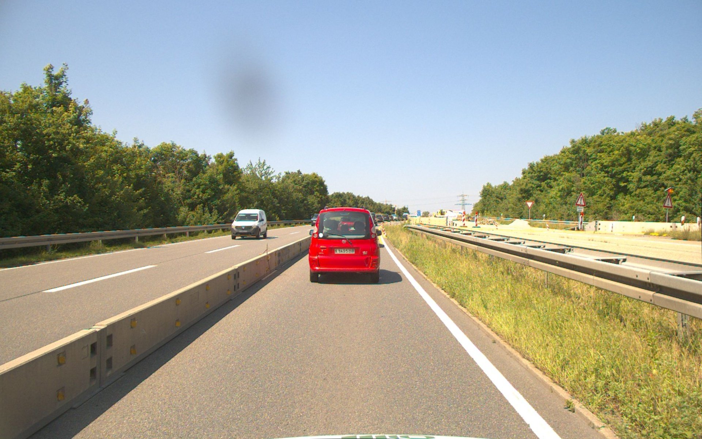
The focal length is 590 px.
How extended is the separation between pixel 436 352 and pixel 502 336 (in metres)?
1.09

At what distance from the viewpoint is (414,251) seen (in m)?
18.3

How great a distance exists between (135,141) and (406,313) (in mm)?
36504

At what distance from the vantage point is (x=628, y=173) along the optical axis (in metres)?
61.2

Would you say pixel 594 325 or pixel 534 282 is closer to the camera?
pixel 594 325

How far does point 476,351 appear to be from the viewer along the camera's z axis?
674 centimetres

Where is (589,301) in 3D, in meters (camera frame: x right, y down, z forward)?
(2.88, 1.01, 7.29)

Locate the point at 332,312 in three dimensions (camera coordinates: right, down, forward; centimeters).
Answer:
(-39, 144, 928)

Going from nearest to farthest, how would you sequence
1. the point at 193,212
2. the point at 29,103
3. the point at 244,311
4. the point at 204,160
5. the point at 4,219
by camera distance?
the point at 244,311 < the point at 4,219 < the point at 29,103 < the point at 193,212 < the point at 204,160

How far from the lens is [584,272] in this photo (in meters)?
7.43

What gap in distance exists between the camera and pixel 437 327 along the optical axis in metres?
8.13

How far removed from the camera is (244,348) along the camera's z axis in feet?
22.5

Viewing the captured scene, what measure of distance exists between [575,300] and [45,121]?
2440 cm

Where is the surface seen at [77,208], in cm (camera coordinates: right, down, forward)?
(-1286, -31, 2719)

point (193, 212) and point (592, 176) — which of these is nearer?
point (193, 212)

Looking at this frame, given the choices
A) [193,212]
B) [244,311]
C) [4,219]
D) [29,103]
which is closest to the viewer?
[244,311]

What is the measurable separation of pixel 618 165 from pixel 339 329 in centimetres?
6756

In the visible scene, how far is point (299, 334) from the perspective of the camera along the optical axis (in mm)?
7529

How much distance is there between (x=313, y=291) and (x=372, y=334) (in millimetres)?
4362

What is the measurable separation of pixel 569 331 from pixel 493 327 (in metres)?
1.78

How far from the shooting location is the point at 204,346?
22.6ft

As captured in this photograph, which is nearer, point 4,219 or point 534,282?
point 534,282

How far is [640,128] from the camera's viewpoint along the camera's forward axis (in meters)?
66.9
